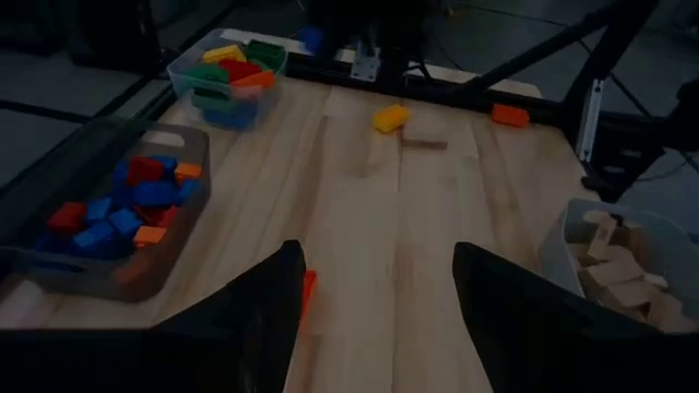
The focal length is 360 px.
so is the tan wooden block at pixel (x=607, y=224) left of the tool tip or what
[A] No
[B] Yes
A
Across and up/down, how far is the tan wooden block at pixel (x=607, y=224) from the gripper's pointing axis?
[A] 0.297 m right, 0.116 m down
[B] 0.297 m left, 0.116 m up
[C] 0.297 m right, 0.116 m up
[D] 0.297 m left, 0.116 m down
A
